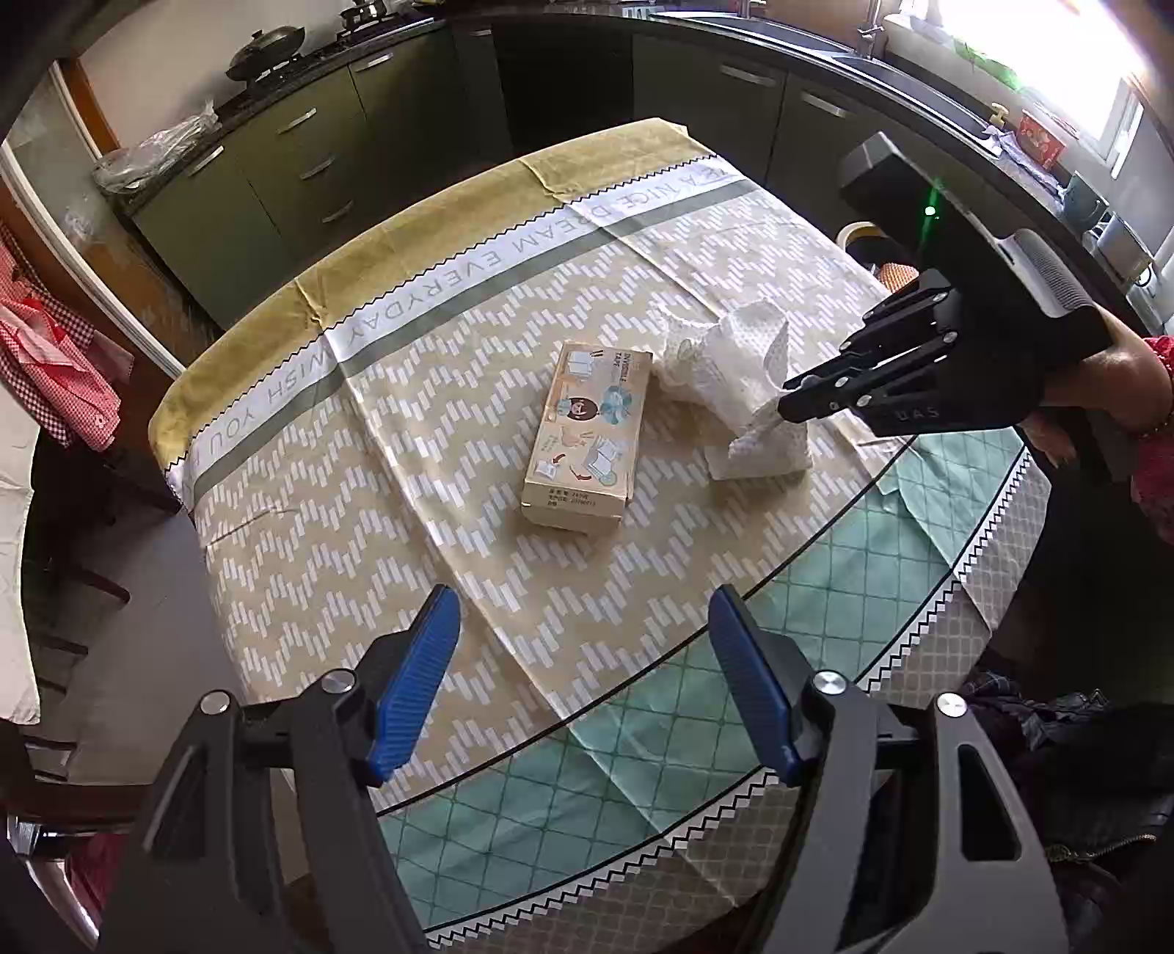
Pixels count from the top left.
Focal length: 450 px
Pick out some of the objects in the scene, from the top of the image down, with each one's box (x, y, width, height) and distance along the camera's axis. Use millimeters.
patterned tablecloth: [152, 120, 896, 832], 197 mm
cardboard tissue box: [521, 343, 132, 190], 244 mm

